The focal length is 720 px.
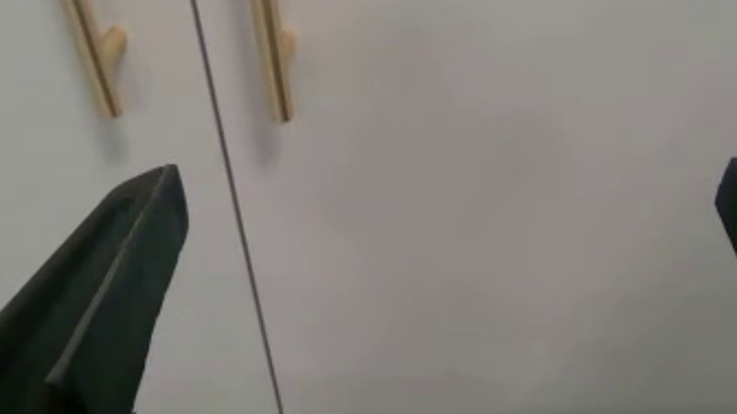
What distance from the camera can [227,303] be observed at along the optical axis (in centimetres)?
46.0

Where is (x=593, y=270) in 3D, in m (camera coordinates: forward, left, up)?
(0.412, -0.132, -0.038)

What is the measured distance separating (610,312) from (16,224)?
0.362m

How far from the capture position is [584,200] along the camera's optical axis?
14.89 inches

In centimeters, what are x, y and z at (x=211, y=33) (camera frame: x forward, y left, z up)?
(33.3, 7.2, 8.0)

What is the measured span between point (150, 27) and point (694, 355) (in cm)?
38.3

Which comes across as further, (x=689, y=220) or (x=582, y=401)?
(x=582, y=401)

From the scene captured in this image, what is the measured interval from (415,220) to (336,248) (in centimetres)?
5.2

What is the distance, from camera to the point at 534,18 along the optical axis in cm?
31.3

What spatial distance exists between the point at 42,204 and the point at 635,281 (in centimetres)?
34.7

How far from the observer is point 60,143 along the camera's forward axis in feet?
1.259

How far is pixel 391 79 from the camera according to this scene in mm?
341

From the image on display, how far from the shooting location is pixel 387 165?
37.5 centimetres

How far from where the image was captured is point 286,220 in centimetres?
40.8

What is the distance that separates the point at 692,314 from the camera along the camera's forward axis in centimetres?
42.9

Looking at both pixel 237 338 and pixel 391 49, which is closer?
pixel 391 49

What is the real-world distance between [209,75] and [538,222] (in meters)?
0.190

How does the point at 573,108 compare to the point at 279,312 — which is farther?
the point at 279,312

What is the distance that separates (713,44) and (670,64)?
0.066 feet

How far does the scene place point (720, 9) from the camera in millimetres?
301

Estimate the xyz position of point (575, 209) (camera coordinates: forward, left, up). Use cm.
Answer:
(38.2, -11.3, -0.1)
